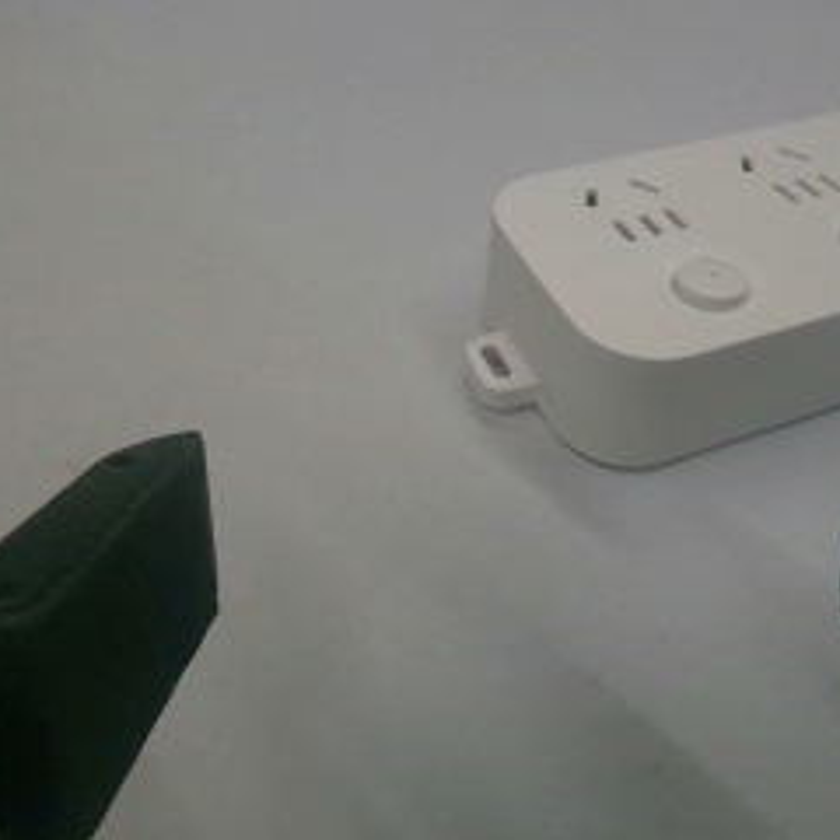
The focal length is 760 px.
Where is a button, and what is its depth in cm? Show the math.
Location: (715, 285)
Opposite edges: (673, 283), (747, 283)
Span in the image = 747 - 673 = 74 px
True span: about 1.4 cm
Distance = focal length * true span / span in the image = 760 * 1.4 / 74 = 14.4 cm
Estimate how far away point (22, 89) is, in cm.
27.7
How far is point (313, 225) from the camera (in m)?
0.219
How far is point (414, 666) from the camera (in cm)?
13.0
